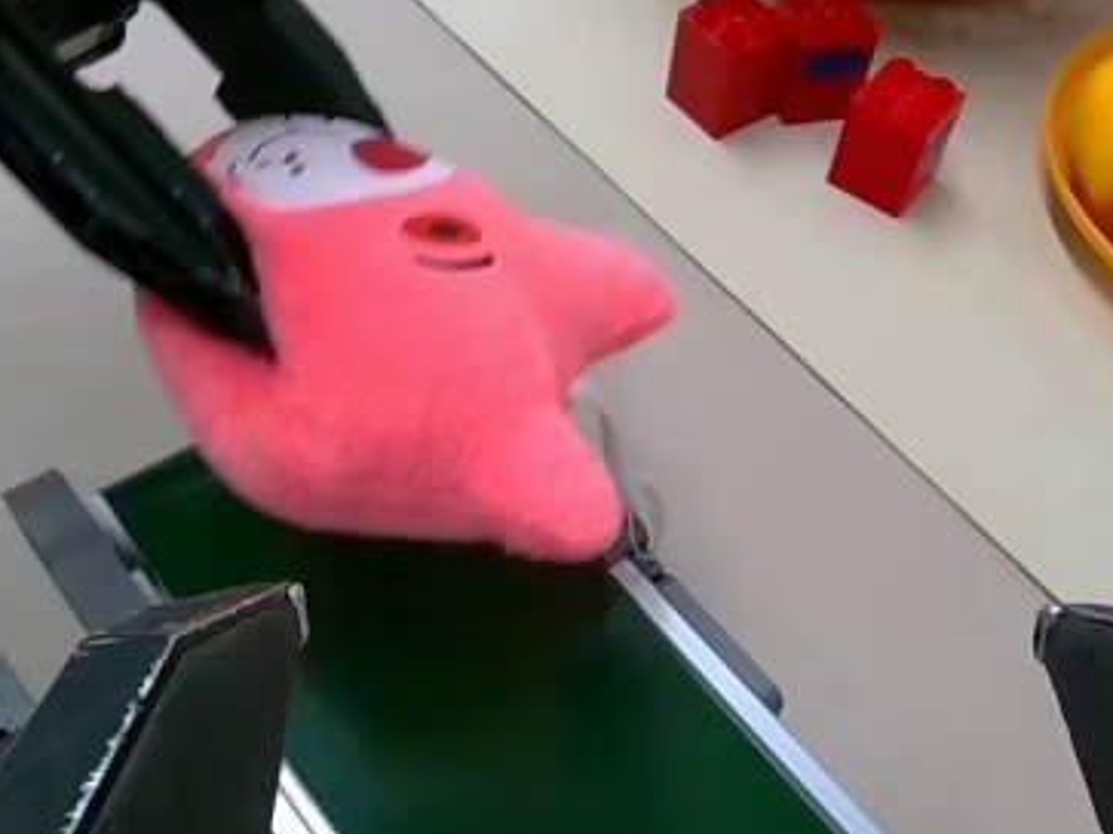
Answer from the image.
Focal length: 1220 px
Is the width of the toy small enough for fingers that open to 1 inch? no
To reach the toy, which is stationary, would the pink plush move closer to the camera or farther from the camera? farther
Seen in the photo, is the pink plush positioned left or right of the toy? left
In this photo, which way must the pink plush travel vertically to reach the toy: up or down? up
